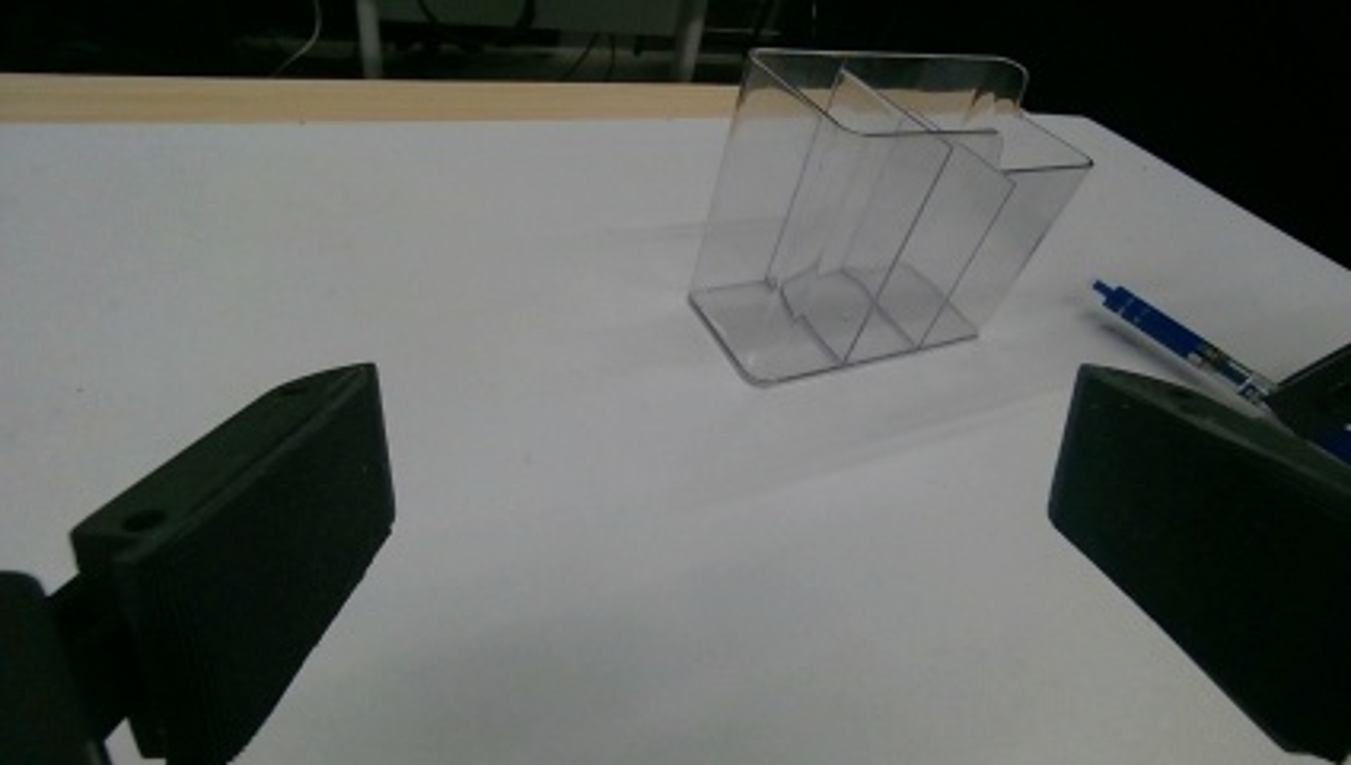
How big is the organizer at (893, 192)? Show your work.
Physical span ≈ 13.1 cm
Edge pixels: (708, 214), (1046, 227)
Span in the image = √((1046 − 708)² + (227 − 214)²) = 338 px
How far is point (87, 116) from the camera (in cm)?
34.2
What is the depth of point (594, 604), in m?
0.19
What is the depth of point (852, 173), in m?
0.20
